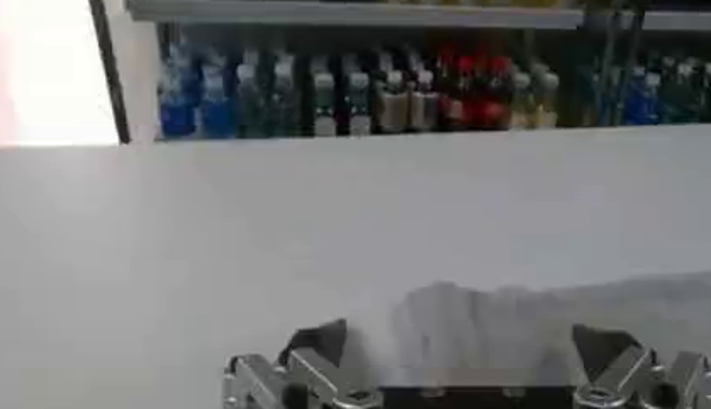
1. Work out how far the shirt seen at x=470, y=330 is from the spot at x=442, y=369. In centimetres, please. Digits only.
2.6
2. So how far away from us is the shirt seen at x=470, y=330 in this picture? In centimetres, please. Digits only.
23.1
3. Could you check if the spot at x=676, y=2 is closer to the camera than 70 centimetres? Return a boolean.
False
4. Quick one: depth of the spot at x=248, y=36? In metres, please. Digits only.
1.243
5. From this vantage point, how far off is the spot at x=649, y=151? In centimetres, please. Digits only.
38.4
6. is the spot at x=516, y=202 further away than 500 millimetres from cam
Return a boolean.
False
